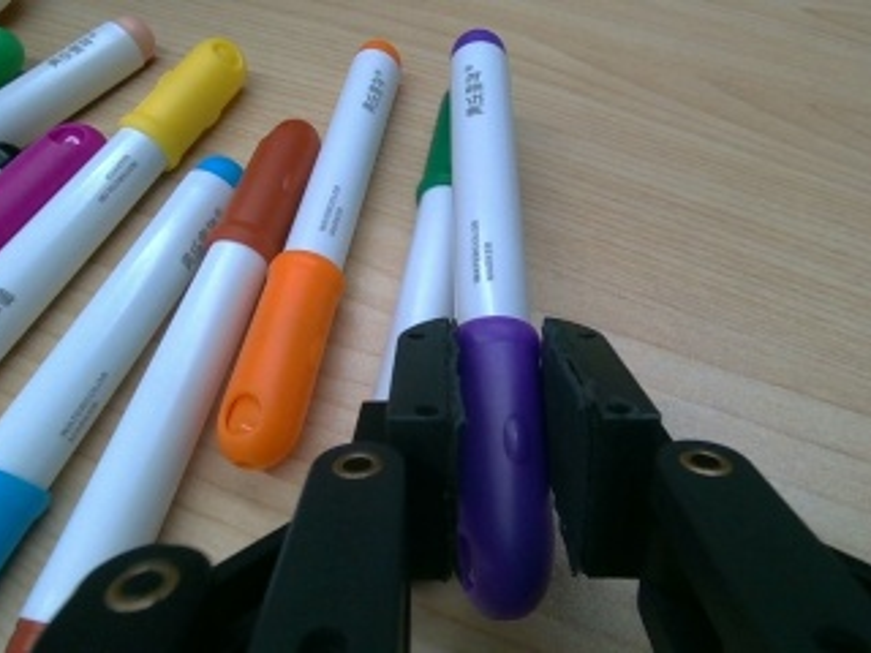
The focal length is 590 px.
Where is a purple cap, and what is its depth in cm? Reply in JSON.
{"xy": [6, 202], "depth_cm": 14.3}
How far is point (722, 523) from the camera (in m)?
0.057
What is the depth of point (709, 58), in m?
0.197
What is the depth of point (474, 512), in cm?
8.0
